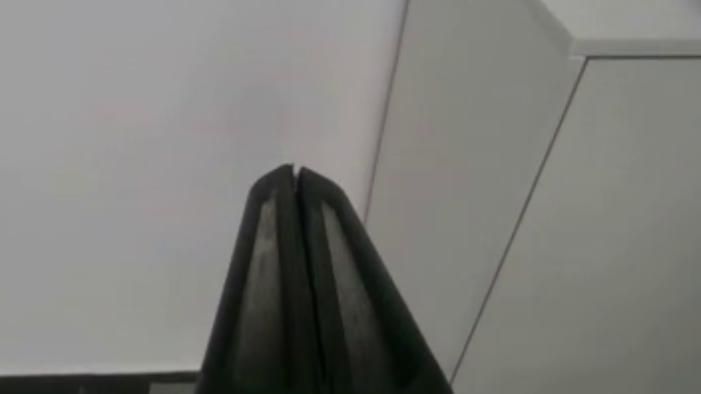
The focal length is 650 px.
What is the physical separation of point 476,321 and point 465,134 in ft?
0.498

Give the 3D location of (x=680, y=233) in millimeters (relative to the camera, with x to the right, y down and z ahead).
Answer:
(235, 28, 520)

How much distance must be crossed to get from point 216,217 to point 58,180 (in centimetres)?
20.5

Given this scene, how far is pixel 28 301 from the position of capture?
2.912 feet

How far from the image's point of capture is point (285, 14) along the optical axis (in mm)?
680

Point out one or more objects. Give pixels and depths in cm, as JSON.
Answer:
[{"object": "cabinet", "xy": [646, 192], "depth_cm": 47.9}, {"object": "white shelf", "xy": [684, 229], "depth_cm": 51.6}]

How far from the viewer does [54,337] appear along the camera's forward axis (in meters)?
0.947

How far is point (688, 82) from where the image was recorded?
0.421 metres

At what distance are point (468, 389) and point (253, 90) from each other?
382 millimetres

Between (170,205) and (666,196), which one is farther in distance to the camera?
(170,205)

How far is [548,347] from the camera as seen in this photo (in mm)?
596

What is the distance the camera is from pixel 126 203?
0.803 metres

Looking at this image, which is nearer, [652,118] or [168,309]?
[652,118]

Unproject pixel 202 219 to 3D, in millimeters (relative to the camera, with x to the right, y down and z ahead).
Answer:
(-197, 30, 840)

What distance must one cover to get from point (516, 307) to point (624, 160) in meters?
0.149

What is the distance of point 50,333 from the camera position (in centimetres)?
93.9

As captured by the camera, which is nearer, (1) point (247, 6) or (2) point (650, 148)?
(2) point (650, 148)

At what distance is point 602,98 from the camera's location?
416mm
